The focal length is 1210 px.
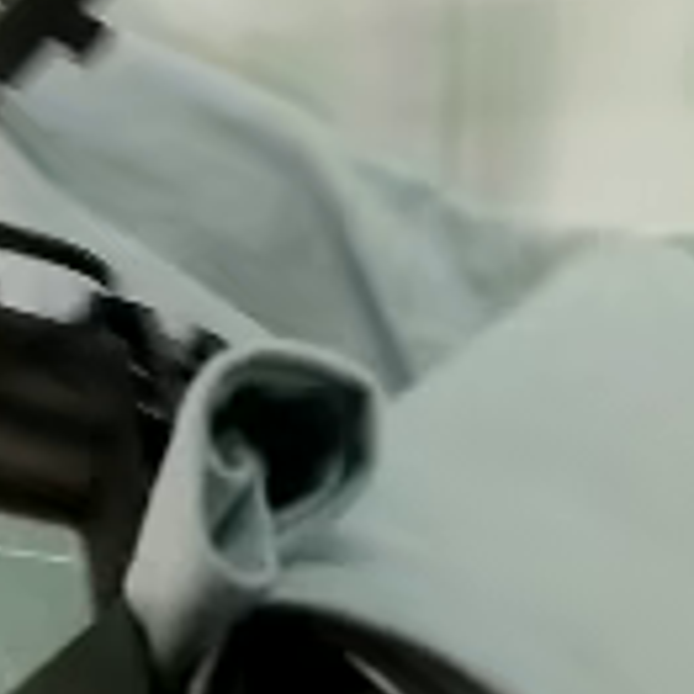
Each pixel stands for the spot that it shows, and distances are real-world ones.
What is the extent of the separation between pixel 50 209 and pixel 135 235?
3.9 centimetres

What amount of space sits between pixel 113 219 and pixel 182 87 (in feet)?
0.193

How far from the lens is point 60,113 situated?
1.609 feet

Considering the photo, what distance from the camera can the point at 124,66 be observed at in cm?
47.9

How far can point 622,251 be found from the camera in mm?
408

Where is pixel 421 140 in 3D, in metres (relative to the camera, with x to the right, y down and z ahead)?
(0.026, -0.073, 0.436)

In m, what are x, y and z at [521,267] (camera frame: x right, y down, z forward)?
(0.058, -0.027, 0.421)

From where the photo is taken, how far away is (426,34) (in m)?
0.436

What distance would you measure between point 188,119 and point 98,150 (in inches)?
1.68

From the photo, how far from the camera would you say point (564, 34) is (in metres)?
0.418

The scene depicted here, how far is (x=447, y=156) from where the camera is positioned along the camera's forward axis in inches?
17.01

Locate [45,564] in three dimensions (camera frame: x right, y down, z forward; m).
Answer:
(-0.125, 0.091, 0.493)

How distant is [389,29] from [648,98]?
94 millimetres

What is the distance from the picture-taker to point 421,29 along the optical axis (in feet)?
1.434

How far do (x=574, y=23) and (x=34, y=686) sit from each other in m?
0.332

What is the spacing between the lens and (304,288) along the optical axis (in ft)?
1.477

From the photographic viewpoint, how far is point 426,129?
43.5 cm

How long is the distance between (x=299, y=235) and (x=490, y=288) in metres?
0.074
